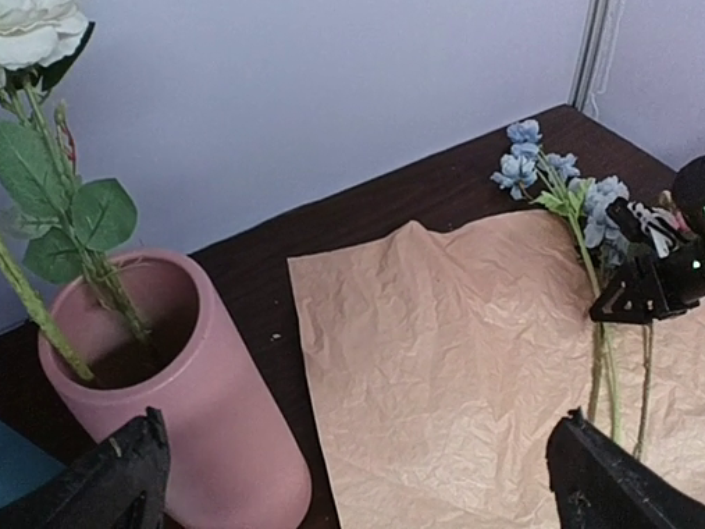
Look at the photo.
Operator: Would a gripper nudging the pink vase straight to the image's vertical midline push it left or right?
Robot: Right
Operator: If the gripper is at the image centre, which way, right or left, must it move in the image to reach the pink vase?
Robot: Left
